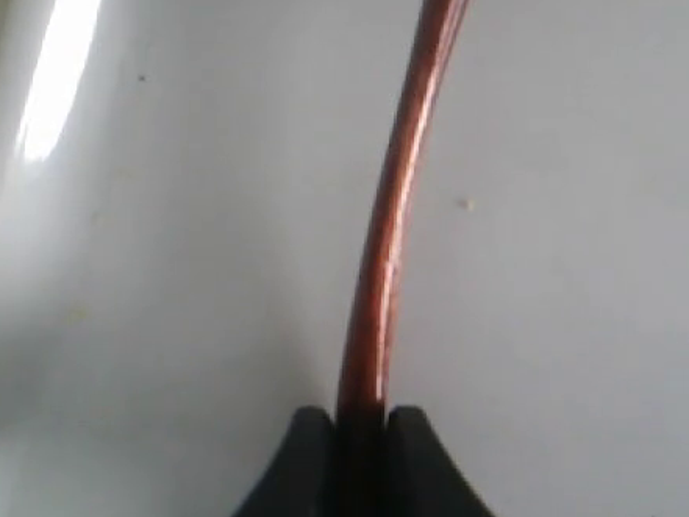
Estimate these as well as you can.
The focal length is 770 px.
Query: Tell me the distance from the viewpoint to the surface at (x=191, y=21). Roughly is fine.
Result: 133 mm.
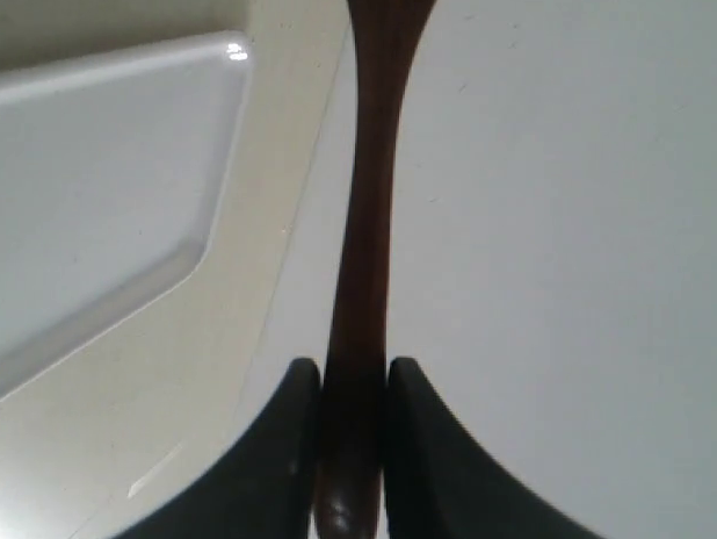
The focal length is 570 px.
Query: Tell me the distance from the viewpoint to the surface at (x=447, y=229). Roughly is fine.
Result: 505 mm.
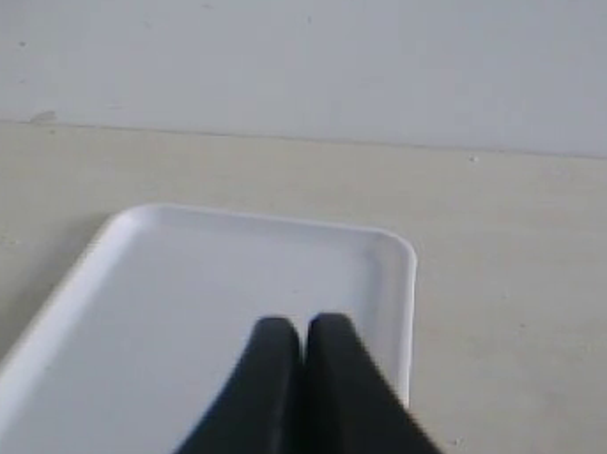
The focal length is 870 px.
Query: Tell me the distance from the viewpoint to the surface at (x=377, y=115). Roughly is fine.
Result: 691 mm.
